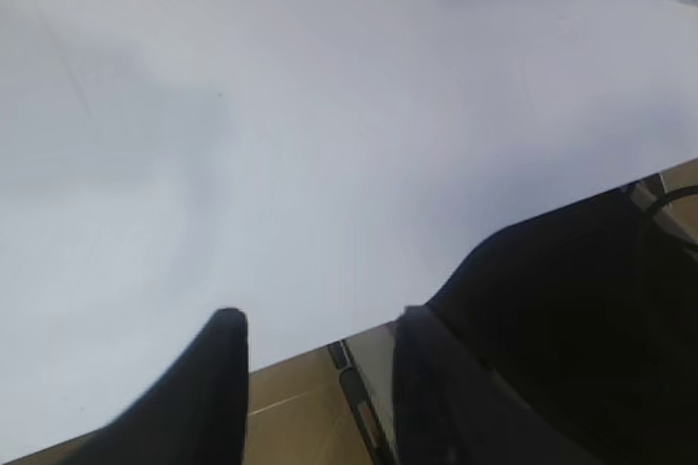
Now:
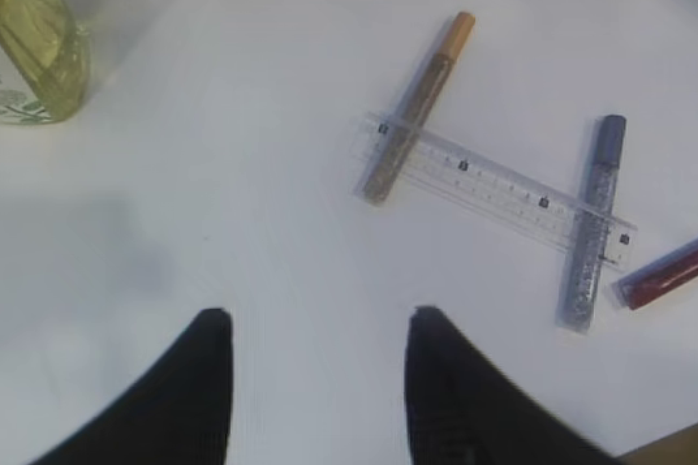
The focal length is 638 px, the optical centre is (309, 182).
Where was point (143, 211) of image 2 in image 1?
out of view
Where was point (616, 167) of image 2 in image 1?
out of view
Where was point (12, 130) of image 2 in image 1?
out of view
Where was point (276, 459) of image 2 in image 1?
[327, 152]
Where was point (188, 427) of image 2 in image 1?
on the gripper
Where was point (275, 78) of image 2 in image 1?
out of view
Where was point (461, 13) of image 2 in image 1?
out of view
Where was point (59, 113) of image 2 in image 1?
out of view
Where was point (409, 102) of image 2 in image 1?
out of view
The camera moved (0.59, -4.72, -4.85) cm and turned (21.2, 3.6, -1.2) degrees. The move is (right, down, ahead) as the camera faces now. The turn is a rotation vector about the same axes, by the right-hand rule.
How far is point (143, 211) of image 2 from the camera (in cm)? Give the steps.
Match in image 1: out of view, so can't triangulate
Estimated depth ≈ 34.5 cm
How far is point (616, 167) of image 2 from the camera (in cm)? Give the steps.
Match in image 1: out of view, so can't triangulate
Estimated depth ≈ 37.5 cm
